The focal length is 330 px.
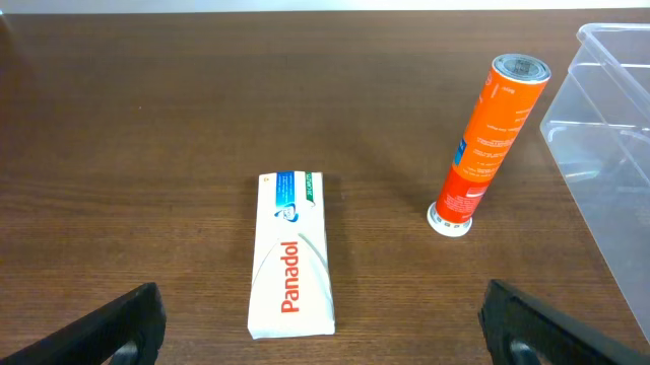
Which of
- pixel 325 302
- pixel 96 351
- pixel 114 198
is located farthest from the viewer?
pixel 114 198

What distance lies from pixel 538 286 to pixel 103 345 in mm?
259

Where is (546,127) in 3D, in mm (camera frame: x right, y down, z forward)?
(223, -57, 330)

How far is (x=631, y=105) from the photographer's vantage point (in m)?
0.232

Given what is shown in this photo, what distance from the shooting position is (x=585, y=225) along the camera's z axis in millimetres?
266

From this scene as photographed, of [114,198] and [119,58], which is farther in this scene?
[119,58]

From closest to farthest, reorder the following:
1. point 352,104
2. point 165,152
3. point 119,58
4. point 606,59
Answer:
point 606,59
point 165,152
point 352,104
point 119,58

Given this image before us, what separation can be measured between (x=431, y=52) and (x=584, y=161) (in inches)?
10.15

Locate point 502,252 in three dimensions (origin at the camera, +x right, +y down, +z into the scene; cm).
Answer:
(13.4, 5.3, 25.0)

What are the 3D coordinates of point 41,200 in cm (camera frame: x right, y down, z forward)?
(-25.2, 1.5, 28.8)

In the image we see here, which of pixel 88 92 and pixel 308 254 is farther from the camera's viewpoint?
pixel 88 92

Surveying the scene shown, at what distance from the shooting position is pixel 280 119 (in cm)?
36.1

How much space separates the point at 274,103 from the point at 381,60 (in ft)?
0.544

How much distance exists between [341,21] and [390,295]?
1.487 feet

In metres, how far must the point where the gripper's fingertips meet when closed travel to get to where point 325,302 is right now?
0.112

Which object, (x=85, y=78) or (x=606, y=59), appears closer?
(x=606, y=59)

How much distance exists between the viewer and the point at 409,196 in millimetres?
288

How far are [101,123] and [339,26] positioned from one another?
0.359 m

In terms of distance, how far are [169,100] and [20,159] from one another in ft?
0.500

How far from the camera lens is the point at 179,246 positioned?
10.06 inches

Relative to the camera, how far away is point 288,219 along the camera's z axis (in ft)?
0.778

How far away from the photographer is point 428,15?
0.541 metres

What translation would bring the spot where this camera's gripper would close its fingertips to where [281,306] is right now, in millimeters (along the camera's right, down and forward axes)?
(-26, 40, 102)

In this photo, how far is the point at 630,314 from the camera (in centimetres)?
21.8

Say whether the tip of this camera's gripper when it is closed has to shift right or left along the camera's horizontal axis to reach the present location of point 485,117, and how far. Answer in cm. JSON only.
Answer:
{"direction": "right", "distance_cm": 8.9}

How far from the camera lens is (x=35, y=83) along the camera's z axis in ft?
1.360

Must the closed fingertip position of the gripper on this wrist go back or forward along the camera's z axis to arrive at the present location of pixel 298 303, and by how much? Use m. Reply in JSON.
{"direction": "forward", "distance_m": 0.103}
